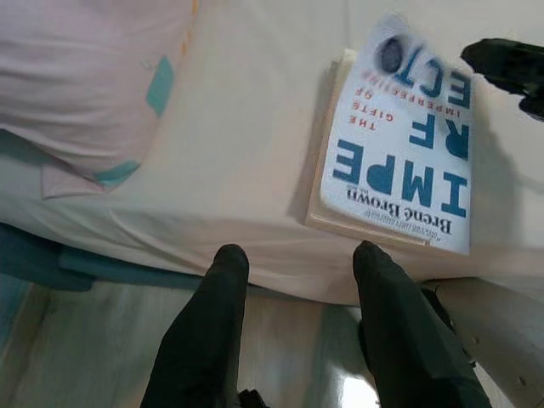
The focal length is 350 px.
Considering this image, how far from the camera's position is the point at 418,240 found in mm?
282

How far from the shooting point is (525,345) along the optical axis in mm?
266

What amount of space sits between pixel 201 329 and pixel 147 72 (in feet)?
0.86

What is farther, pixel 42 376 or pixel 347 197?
pixel 42 376

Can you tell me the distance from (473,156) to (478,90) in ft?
0.25

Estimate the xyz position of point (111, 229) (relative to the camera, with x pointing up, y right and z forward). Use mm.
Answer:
(-23, -151, 319)

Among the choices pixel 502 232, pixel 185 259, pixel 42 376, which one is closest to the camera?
pixel 502 232

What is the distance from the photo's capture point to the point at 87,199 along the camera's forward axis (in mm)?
306

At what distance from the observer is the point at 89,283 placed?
64.7cm

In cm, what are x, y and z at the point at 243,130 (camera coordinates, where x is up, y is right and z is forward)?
(7.0, -2.9, 32.2)

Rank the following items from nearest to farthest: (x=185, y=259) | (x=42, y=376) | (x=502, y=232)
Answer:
(x=502, y=232) → (x=185, y=259) → (x=42, y=376)

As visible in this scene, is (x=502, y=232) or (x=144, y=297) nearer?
(x=502, y=232)

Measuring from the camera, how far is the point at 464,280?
34.5 centimetres

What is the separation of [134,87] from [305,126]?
150 mm

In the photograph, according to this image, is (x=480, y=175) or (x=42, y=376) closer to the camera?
(x=480, y=175)

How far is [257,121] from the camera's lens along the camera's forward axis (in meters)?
0.33

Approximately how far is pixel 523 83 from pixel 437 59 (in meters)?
0.09

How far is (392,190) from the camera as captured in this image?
0.29 metres

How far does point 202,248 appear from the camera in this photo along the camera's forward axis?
1.078 ft

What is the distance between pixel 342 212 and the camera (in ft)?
0.92

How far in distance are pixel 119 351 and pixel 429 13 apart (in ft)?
2.33

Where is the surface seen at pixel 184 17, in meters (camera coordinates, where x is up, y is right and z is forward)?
(0.175, -0.083, 0.318)
